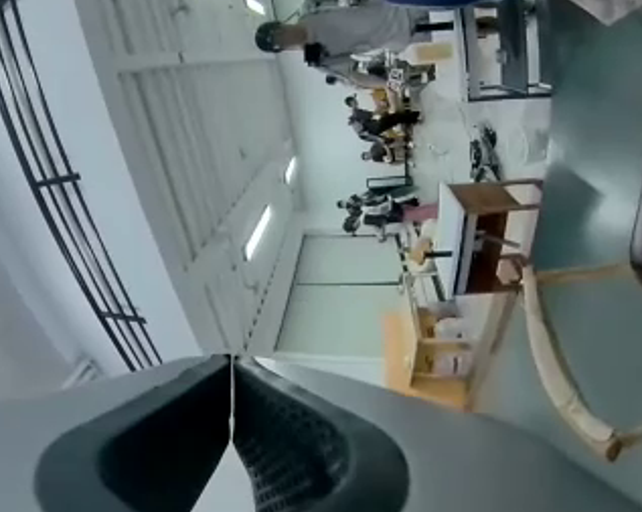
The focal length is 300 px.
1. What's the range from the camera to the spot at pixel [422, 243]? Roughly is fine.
184 inches.
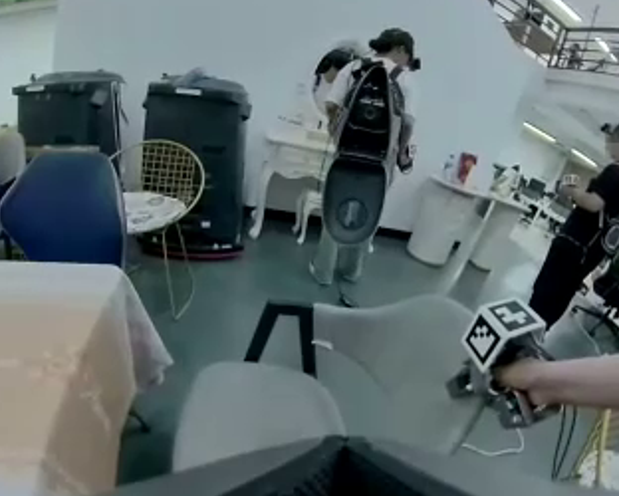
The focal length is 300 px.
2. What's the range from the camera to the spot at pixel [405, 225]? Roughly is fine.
111 inches.
